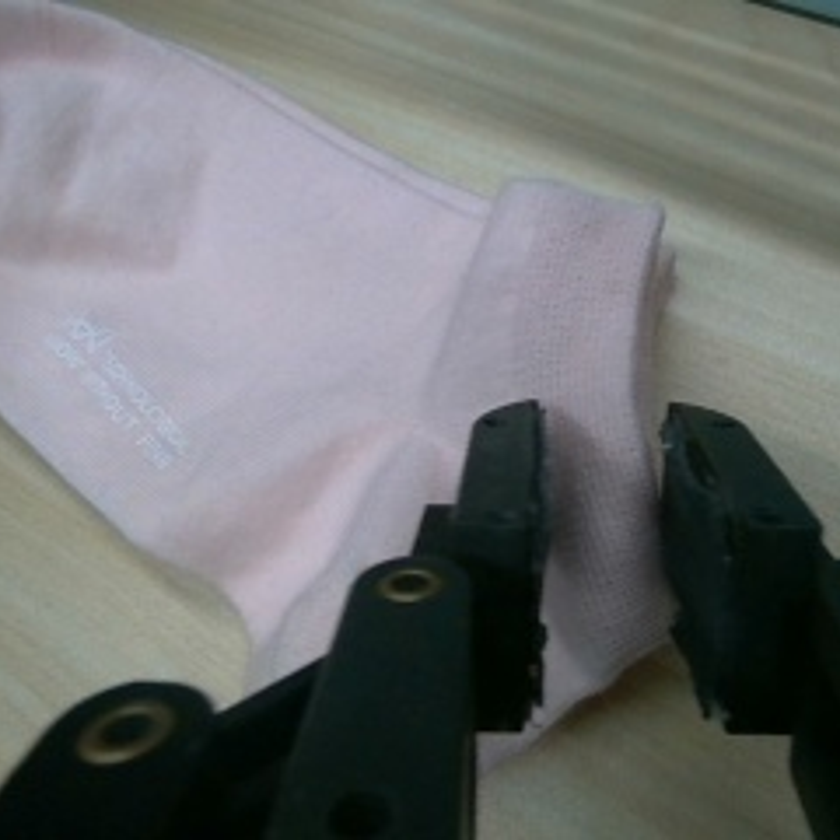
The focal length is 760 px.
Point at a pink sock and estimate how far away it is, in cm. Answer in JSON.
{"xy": [243, 313], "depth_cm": 13.8}
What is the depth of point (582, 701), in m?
0.114
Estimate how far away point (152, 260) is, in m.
0.149
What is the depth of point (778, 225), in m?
0.133
